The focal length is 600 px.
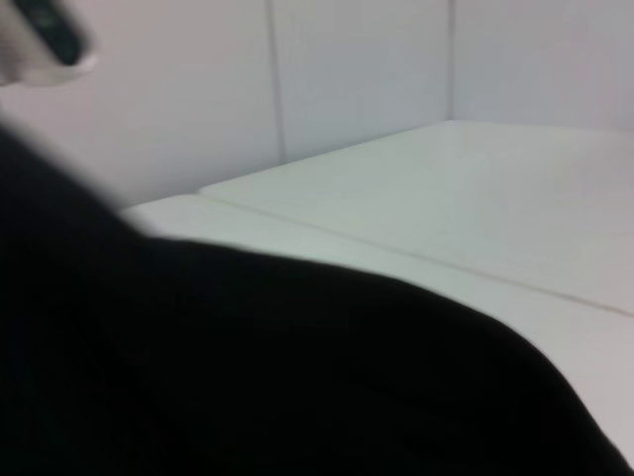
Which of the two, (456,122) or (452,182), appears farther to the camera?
(456,122)

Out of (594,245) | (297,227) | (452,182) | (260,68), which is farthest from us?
(260,68)

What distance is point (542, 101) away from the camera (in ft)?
3.535

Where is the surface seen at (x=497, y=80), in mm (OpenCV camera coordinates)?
(328, -298, 1135)

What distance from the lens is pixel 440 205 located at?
2.336 feet

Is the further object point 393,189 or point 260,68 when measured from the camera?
point 260,68

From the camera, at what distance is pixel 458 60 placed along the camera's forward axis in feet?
3.900

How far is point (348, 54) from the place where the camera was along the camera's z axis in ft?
3.474

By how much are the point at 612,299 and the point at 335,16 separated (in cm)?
73.9

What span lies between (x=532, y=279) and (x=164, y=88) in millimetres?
618

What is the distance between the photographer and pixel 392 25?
3.606 ft

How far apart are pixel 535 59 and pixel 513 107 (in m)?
0.096

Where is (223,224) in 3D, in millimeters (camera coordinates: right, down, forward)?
(-119, -18, 717)

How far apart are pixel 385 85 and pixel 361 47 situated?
92mm

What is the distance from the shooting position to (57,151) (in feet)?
2.715

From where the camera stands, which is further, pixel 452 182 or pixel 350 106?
pixel 350 106

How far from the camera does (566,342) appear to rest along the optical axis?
1.305 feet

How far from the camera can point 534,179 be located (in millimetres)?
782

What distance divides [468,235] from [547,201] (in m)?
0.143

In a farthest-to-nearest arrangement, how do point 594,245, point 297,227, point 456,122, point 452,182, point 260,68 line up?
point 456,122 > point 260,68 > point 452,182 > point 297,227 > point 594,245

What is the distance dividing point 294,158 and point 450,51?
40.7cm

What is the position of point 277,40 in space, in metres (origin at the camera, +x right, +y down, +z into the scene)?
(-0.073, -0.322, 0.973)

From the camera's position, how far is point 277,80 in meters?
0.992
